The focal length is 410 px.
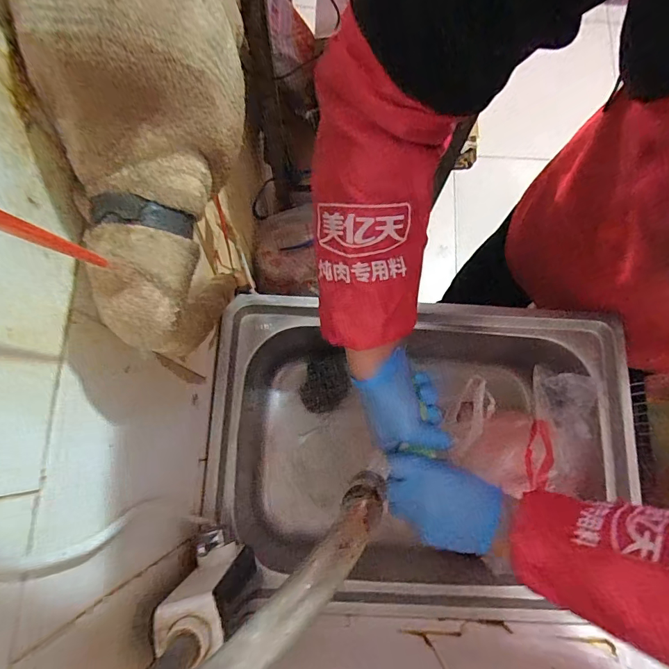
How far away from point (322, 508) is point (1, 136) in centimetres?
65.0

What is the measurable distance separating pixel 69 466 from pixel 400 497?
0.29m

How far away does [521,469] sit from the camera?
60.9 cm

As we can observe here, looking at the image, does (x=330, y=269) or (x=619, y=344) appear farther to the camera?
(x=619, y=344)

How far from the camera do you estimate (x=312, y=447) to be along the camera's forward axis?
2.373 feet

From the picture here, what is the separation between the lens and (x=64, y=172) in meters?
0.25

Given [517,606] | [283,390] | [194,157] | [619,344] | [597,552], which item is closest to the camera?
[194,157]

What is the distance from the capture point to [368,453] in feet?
2.44

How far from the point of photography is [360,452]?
74.2cm

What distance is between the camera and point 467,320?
2.057 ft

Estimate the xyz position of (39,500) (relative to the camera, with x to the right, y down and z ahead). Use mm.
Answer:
(-171, 97, 231)

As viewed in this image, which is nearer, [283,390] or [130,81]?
[130,81]

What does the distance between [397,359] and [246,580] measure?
1.151 ft

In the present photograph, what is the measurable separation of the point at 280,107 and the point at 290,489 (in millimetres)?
670

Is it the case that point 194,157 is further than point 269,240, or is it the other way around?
point 269,240

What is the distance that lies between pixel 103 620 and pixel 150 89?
1.157 ft

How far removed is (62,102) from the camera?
0.22 meters

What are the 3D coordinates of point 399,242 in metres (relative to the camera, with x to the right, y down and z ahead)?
(0.056, -0.078, 0.355)

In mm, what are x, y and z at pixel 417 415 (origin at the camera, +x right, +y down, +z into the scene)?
(87, 86, 425)

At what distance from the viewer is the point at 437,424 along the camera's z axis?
42.7cm

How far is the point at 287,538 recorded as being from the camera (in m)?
0.66

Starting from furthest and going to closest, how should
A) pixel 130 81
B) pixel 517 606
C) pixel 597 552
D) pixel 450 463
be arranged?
pixel 517 606
pixel 450 463
pixel 597 552
pixel 130 81

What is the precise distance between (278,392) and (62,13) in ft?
1.96
